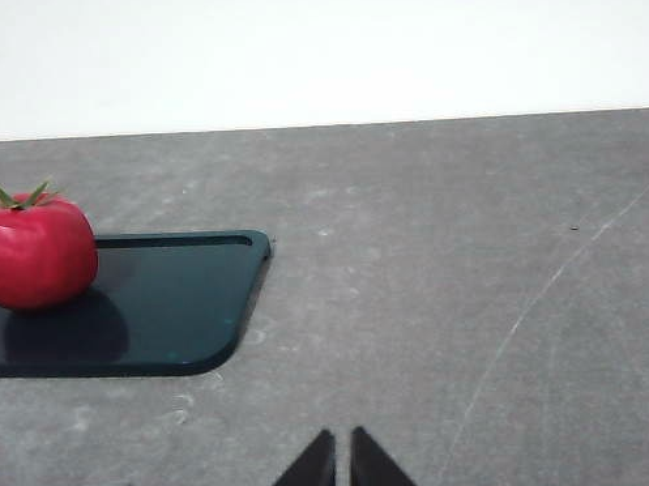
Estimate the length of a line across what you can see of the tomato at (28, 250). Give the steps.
Physical size ≈ 7.4 cm
Opposite edges: (22, 193), (35, 309)
Size in the image = √((35 − 22)² + (309 − 193)²) = 117 px
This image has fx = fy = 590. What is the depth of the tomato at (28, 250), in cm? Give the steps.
Distance from the camera = focal length × physical size / size in the image = 590 × 7.4 / 117 = 37.3 cm
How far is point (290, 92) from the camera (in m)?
0.671
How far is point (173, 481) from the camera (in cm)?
26.5
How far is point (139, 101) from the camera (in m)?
0.685
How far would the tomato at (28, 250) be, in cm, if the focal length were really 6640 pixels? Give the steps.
Distance from the camera = focal length × physical size / size in the image = 6640 × 7.4 / 117 = 420.0 cm
